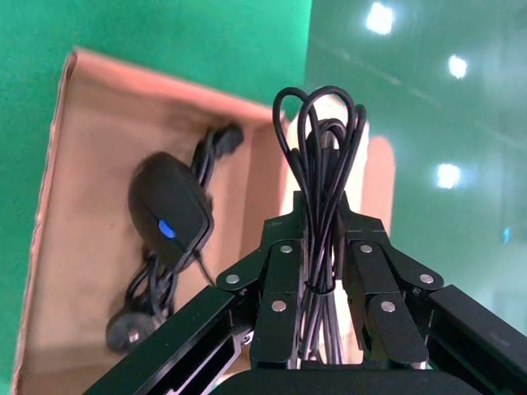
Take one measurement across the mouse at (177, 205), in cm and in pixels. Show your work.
Physical span ≈ 5.7 cm
Opposite edges: (137, 231), (202, 190)
Span in the image = sqrt((202 - 137)^2 + (231 - 190)^2) = 77 px
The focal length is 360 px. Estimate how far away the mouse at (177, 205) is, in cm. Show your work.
Distance = focal length * physical span / span in the image = 360 * 5.7 / 77 = 26.6 cm
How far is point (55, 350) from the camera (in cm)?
25.8
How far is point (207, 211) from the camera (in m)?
0.27
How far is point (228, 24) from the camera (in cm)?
34.9
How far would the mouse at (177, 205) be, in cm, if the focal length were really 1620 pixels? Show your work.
Distance = focal length * physical span / span in the image = 1620 * 5.7 / 77 = 119.9 cm
